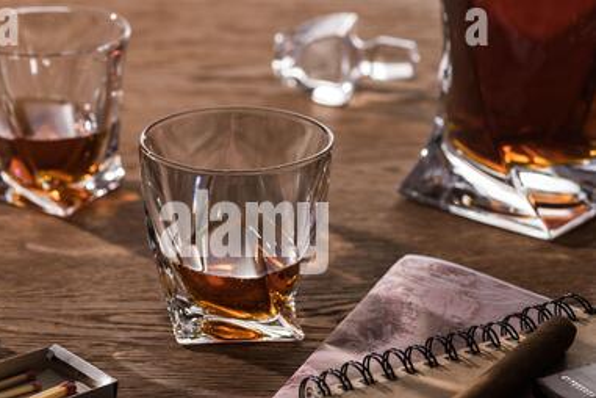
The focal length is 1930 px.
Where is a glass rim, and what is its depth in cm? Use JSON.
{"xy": [238, 171], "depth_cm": 82.1}
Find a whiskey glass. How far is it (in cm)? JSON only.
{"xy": [236, 217], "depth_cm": 84.2}
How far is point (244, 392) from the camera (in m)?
0.819
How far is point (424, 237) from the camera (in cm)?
97.6
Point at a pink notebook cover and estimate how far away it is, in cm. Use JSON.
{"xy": [365, 331], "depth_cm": 85.8}
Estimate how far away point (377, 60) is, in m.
1.234
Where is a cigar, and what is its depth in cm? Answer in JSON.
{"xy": [504, 379], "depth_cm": 77.6}
